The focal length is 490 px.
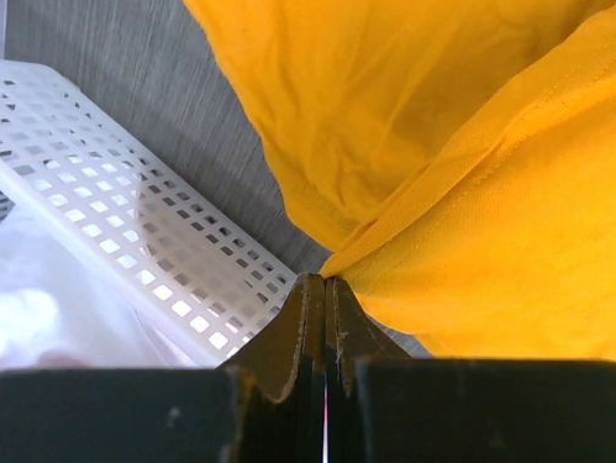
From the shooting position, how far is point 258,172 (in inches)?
10.84

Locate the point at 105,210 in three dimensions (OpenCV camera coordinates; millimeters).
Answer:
(-95, -10, 232)

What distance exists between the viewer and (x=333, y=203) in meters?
0.224

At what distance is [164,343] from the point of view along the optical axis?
24.7cm

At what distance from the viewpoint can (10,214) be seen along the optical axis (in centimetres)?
33.5

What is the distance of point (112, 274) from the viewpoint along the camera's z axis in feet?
0.655

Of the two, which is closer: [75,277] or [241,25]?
[241,25]

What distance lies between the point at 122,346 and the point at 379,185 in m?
0.154

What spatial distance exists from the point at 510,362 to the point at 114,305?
0.852 feet

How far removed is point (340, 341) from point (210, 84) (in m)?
0.207

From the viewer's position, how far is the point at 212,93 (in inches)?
10.42

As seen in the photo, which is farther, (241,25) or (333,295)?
(241,25)

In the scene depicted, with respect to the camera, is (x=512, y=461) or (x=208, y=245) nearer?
(x=512, y=461)

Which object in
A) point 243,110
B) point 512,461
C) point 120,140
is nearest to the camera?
point 512,461

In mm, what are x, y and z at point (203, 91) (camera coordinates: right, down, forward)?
(-57, -77, 268)

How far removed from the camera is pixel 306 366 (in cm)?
7.9

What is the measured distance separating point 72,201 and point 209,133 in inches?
3.44

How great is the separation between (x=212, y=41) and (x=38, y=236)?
16.2 centimetres

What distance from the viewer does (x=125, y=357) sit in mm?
248

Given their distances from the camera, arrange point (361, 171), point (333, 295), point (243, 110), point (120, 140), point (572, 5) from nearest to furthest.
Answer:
point (333, 295)
point (572, 5)
point (361, 171)
point (243, 110)
point (120, 140)

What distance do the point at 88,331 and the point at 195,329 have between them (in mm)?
79

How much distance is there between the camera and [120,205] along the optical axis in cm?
24.1

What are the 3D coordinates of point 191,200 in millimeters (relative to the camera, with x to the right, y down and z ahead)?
(-67, -18, 285)
